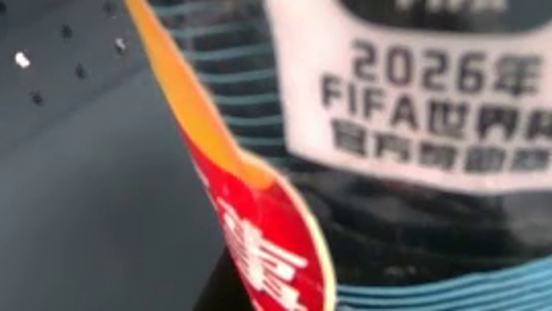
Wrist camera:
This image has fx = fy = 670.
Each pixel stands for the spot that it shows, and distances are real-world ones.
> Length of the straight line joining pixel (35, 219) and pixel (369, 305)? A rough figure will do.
32 cm
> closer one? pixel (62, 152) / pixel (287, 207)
pixel (287, 207)
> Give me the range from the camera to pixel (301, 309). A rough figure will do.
6 cm
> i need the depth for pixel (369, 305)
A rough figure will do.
5 cm
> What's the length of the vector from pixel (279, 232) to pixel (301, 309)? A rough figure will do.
1 cm
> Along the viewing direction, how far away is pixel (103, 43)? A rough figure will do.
35 cm
